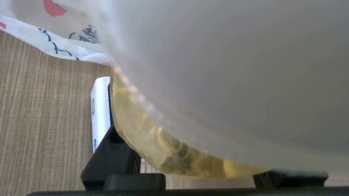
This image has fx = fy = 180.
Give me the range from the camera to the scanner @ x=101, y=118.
15.9 centimeters.
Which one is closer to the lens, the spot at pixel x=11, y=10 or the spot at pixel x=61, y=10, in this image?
The spot at pixel x=11, y=10.
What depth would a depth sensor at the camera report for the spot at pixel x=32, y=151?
17.3 centimeters.
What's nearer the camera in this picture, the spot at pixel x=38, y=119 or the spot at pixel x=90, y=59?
The spot at pixel x=38, y=119.
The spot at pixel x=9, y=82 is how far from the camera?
18.4 centimeters.
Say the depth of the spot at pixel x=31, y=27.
17.5 centimeters.
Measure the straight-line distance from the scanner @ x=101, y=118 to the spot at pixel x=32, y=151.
8.2 centimeters.
